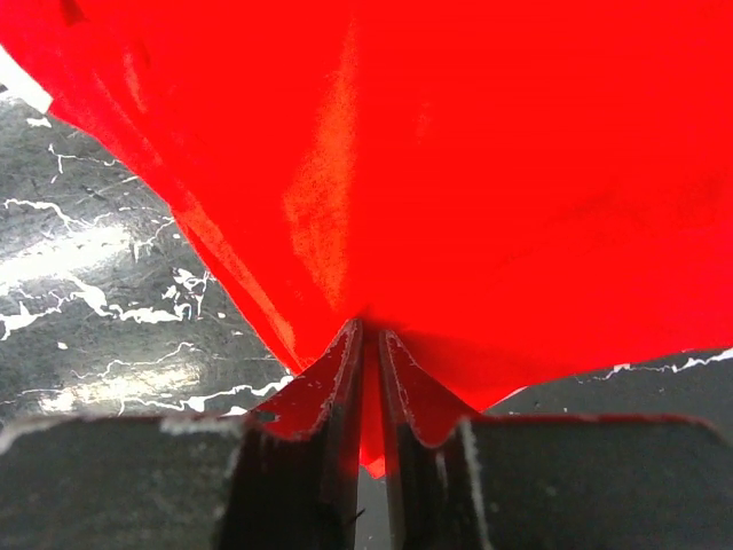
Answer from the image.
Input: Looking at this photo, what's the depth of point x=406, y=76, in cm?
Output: 11.8 centimetres.
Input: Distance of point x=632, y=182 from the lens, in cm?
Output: 11.8 centimetres.
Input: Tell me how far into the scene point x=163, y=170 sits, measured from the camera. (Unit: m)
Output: 0.136 metres.
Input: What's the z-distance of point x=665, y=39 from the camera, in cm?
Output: 10.7 centimetres.
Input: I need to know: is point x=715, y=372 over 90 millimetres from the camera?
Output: Yes.
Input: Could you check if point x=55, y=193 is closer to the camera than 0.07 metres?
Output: No.
